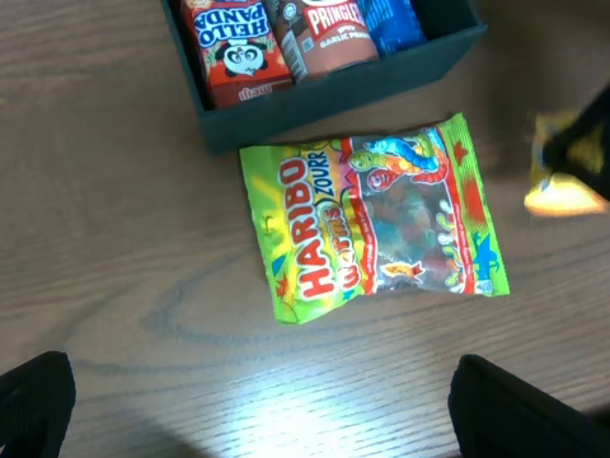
Before approaching the red snack packet at column 245, row 70, the arm must first move 10 millimeters to the left and 44 millimeters up.
In the photo, the Haribo bag at column 372, row 222 is found to the right of the gripper.
Measured along the approach axis, the fingertips are short of the Haribo bag at column 372, row 222 by 200 millimeters.
